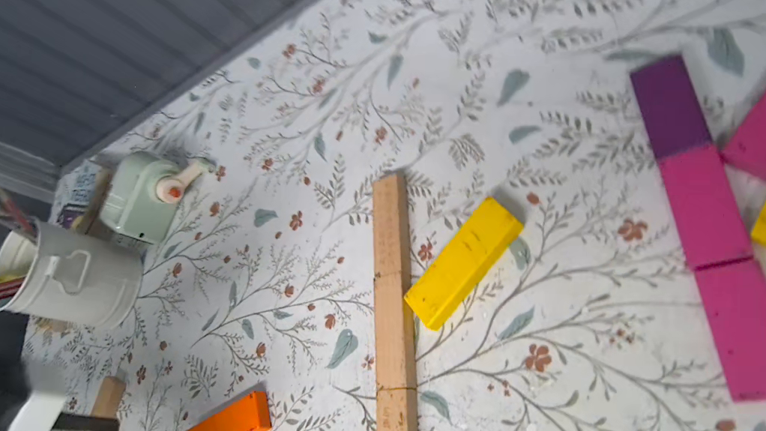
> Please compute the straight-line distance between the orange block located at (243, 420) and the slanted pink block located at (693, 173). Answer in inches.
Estimated: 14 in.
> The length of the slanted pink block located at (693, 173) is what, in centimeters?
6 cm or so.
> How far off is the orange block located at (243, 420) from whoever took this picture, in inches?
Depth: 16 in.
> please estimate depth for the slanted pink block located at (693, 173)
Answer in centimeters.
It's about 28 cm away.
